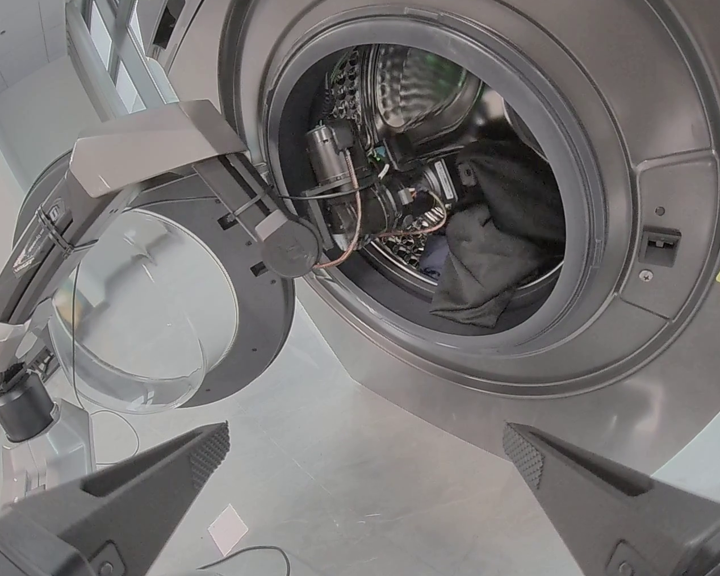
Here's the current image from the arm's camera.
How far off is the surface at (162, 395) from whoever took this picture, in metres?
about 0.390m
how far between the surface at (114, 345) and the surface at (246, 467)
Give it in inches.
about 17.0in
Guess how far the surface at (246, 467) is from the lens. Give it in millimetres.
about 621mm
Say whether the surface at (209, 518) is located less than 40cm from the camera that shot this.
no
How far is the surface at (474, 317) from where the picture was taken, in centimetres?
about 31.9cm
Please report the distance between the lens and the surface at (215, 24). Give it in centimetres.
about 18.9cm
